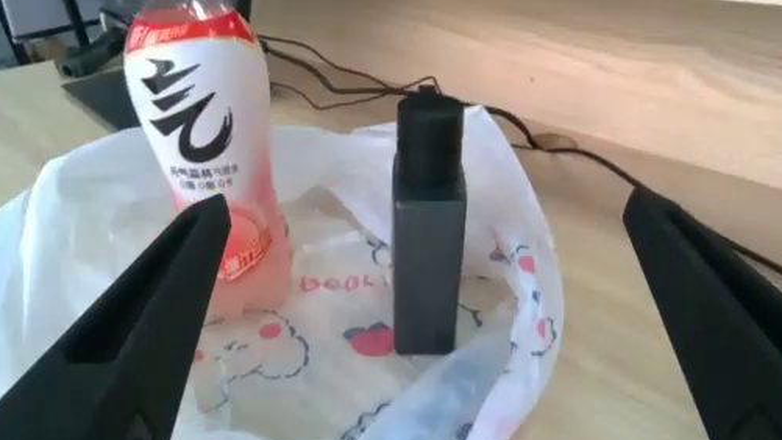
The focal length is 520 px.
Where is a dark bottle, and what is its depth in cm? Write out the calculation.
Pixel: (428, 175)
Edge pixels: (394, 223), (464, 223)
Apparent size = 464 - 394 = 70 px
Real size ≈ 3.3 cm
Distance from the camera = focal length × real size / apparent size = 520 × 3.3 / 70 = 24.5 cm
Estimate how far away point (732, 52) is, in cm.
42.9
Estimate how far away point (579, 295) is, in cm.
34.7
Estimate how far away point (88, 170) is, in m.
0.261
